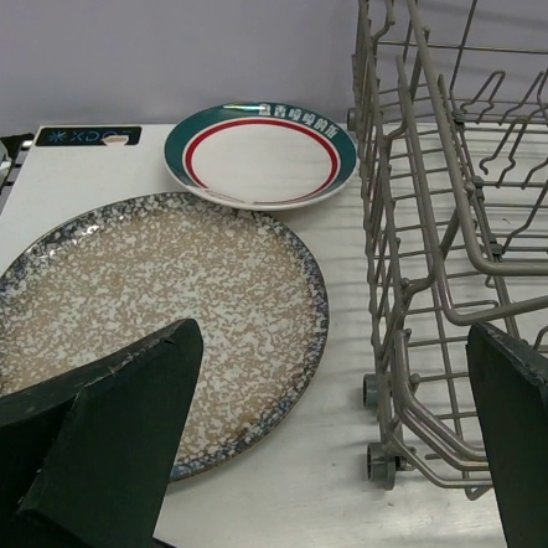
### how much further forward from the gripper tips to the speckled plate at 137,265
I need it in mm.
Roughly 199 mm.

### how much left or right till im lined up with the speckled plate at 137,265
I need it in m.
Estimate: 0.185 m to the left.

